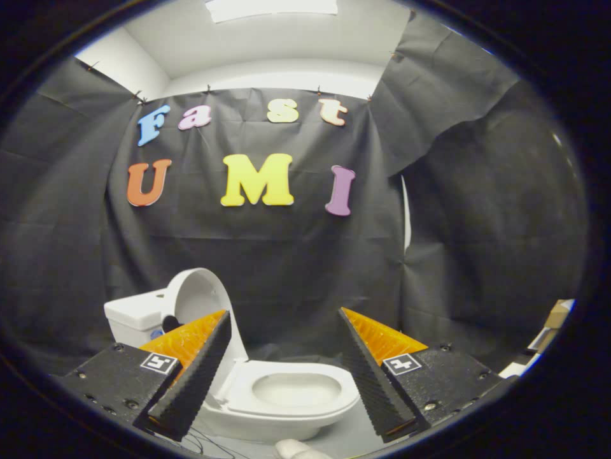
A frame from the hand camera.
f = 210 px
Query: Determine the distance from the spot at pixel (386, 280) to the cistern seen at (132, 318). Report lengths in metres.
Result: About 1.143 meters.
Query: Determine the distance from the spot at pixel (309, 213) to the spot at pixel (354, 110). Report lengths in metres.
Result: About 0.908 meters.
Query: Determine the distance from the spot at pixel (120, 283) to the spot at pixel (373, 272). Report lengths in metres.
Result: About 1.533 meters.
Query: Determine the distance from the spot at pixel (254, 227) to the spot at pixel (296, 326). Report lengths in metres.
Result: About 0.687 meters.
